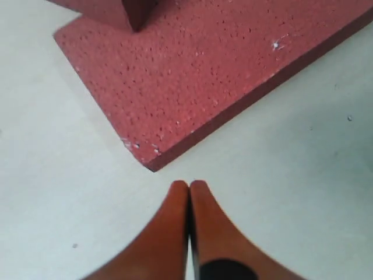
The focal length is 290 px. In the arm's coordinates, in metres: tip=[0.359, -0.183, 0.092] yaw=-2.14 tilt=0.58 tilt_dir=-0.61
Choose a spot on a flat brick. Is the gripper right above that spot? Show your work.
Flat brick: at (204, 76)
Going straight down, the gripper lands at: (183, 197)
Error right in the image ≈ 0.012 m
Error up in the image ≈ 0.076 m
Image right, in the arm's axes = (cos(yaw), sin(yaw)) = (cos(-2.14), sin(-2.14)) = (-0.539, -0.842)
Image up, in the arm's axes = (-sin(yaw), cos(yaw)) = (0.842, -0.539)
Move = error right · image right + error up · image up = 0.012 · (-0.539, -0.842) + 0.076 · (0.842, -0.539) = (0.058, -0.051) m
New position = tip + move = (0.359, -0.183) + (0.058, -0.051) = (0.417, -0.234) m
Distance to move = √(0.058² + (-0.051)²) = 0.077 m
Lined up (within 0.02 m)? 0.077 ≥ 0.02, so no
